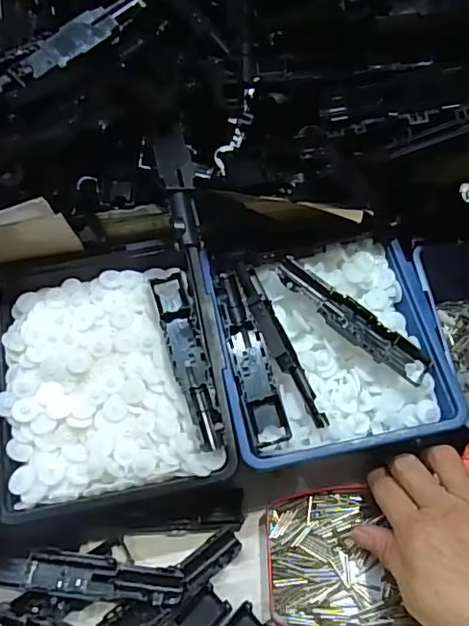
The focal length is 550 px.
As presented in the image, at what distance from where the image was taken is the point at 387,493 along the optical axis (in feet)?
1.106

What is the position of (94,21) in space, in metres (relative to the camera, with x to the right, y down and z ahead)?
(-0.095, -0.197, 0.366)

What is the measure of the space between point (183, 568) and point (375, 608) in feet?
0.382

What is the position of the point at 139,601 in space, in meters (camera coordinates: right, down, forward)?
(-0.055, 0.168, 0.334)

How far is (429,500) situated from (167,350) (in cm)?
18.0

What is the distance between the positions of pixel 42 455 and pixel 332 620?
0.650 feet

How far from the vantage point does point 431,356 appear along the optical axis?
0.360 meters

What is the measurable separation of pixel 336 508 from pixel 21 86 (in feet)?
1.105

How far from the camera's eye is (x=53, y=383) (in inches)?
13.94

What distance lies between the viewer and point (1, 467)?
0.334 metres

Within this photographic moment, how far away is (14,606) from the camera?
338mm

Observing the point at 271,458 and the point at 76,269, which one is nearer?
the point at 271,458

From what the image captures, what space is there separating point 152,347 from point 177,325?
22mm

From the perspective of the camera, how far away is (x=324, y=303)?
1.216ft

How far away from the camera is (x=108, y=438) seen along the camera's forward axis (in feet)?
1.132

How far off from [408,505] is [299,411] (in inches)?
3.23

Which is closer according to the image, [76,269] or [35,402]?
[35,402]

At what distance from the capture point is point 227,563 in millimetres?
353

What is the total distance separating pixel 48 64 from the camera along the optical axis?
1.160 feet

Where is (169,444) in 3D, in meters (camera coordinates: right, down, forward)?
(-0.039, 0.079, 0.337)
